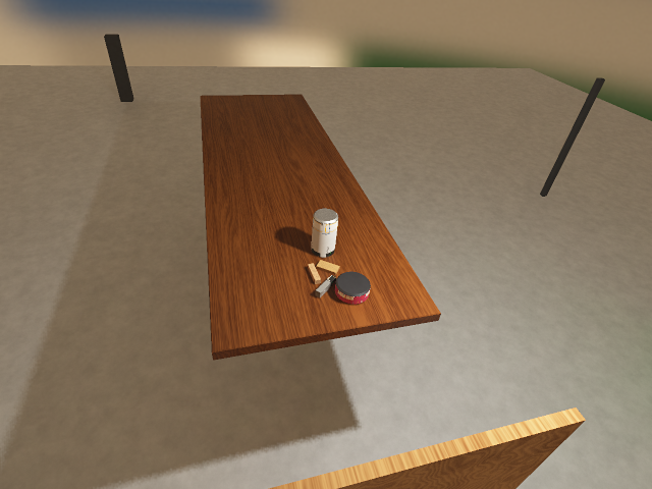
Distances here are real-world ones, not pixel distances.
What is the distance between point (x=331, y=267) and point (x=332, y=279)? 0.057 m
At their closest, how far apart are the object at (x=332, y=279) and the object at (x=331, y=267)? 0.021 m
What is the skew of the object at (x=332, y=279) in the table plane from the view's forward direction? 31 degrees
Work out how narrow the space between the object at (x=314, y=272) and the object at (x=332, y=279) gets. 0.014 m
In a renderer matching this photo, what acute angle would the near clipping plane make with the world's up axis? 39 degrees
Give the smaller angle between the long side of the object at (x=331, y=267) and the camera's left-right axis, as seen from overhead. 23 degrees
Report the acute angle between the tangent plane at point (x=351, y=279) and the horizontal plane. 0 degrees
